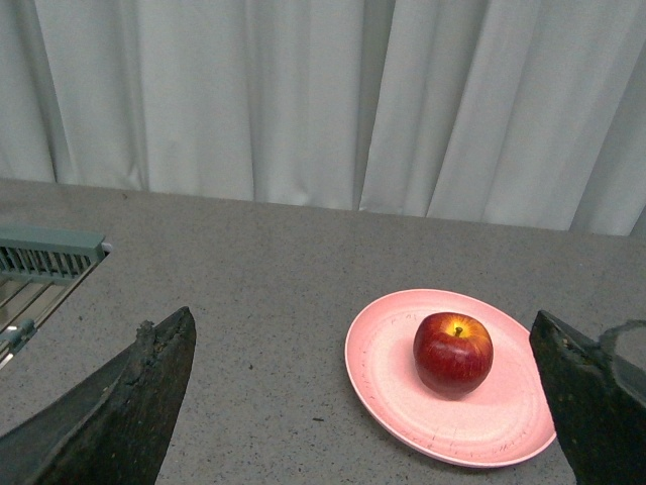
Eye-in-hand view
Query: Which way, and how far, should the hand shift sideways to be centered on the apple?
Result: right 0.114 m
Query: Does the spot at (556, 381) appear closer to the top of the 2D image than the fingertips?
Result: no
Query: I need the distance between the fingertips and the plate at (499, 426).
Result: ~0.370 m
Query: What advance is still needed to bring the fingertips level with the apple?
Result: ~0.210 m
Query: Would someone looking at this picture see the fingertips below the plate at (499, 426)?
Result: no
